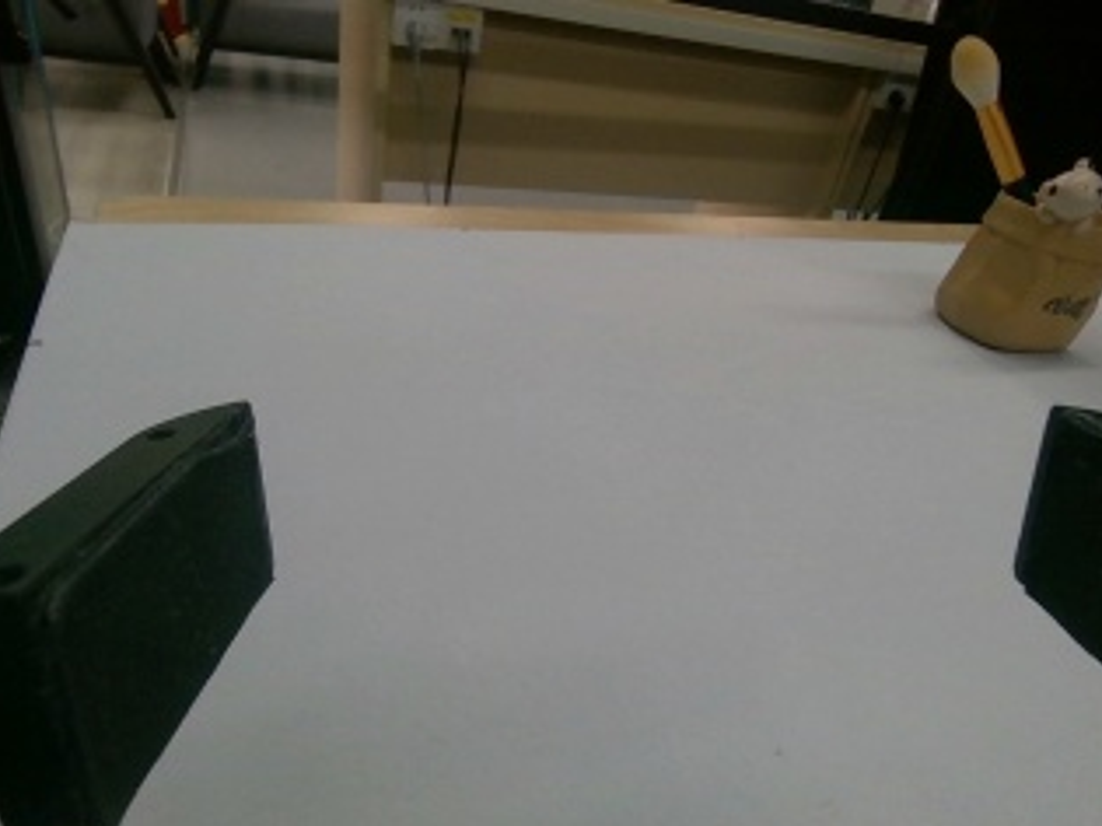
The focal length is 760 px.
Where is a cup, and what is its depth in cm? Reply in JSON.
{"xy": [1023, 285], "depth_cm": 41.9}
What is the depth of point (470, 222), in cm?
51.8
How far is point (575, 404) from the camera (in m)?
0.315
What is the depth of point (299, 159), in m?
2.671
